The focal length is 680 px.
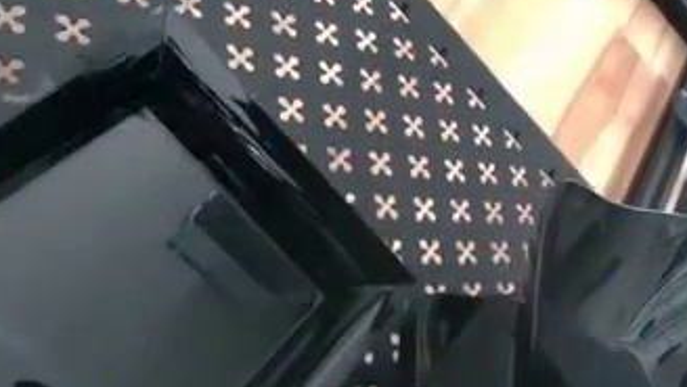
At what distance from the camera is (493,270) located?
0.579ft

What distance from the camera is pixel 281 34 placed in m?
0.168

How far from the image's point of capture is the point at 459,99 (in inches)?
7.44

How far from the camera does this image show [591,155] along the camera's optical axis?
16.36 inches

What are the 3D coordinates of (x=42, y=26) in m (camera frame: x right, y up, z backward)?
(-0.057, 0.032, -0.143)

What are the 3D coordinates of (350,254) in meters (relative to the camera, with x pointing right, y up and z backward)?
(0.002, -0.011, -0.124)

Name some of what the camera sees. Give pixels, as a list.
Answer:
- square mini plate [105,287]

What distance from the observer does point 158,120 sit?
12.7cm

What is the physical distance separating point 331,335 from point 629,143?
0.377 metres

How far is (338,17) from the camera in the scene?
178 mm

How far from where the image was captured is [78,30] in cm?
14.6

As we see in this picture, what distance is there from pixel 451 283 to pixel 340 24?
72mm

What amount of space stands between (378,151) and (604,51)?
343 millimetres

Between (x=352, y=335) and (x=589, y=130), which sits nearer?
(x=352, y=335)

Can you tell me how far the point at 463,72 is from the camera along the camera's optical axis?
0.193m

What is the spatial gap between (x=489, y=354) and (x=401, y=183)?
93 mm

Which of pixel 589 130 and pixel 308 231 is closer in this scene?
pixel 308 231

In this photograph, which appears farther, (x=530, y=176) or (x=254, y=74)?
(x=530, y=176)
